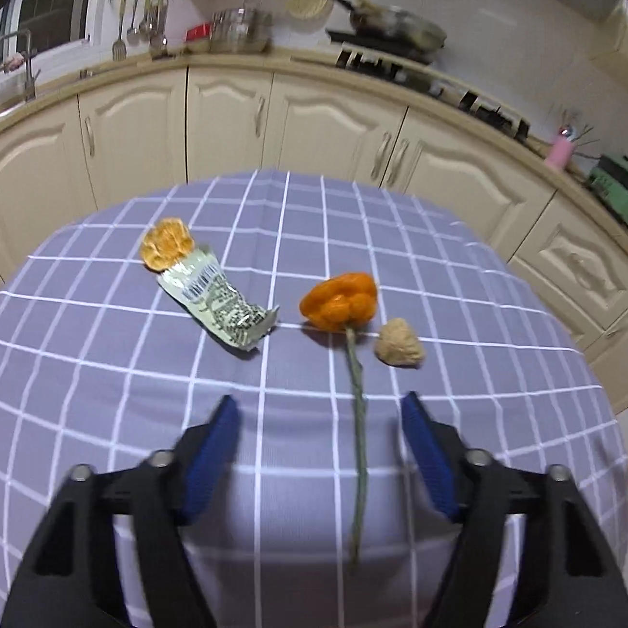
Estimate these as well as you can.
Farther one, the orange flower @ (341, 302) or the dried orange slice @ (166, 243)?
The dried orange slice
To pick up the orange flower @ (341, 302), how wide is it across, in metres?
0.027m
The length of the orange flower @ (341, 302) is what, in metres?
0.039m
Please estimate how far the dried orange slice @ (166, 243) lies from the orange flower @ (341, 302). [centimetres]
11.8cm
